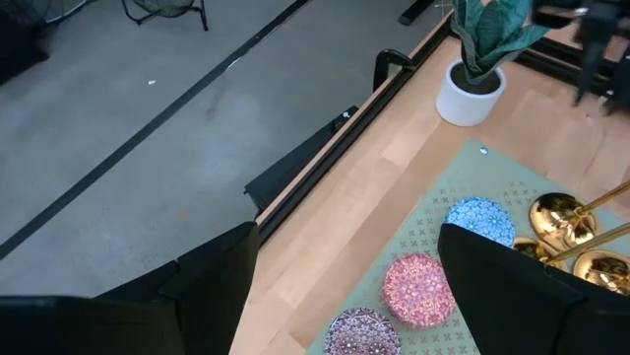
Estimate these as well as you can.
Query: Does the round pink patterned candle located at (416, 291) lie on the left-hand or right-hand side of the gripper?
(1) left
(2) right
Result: (2)
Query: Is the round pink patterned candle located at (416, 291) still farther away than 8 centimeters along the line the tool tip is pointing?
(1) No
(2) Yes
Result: (2)
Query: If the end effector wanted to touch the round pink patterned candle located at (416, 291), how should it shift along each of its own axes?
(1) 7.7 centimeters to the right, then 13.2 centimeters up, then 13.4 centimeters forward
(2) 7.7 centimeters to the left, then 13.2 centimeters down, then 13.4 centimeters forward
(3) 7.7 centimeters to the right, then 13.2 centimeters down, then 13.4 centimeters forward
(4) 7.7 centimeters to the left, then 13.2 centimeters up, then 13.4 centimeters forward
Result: (3)
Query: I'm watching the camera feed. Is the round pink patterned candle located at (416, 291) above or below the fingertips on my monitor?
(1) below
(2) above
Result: (1)
